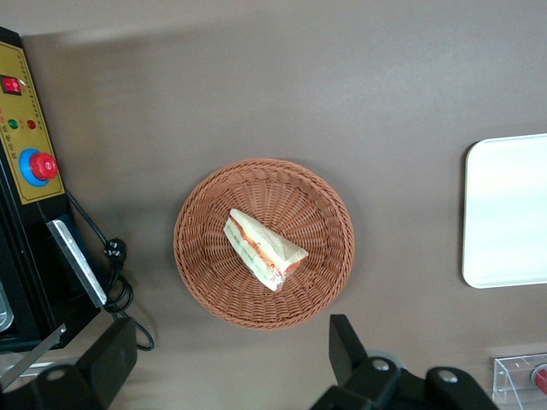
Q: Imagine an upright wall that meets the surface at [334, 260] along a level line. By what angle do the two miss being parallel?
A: 36 deg.
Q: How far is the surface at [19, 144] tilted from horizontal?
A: 87 deg.
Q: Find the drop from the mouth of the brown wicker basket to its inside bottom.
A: 4 cm.
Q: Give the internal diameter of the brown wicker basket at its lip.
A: 28 cm.
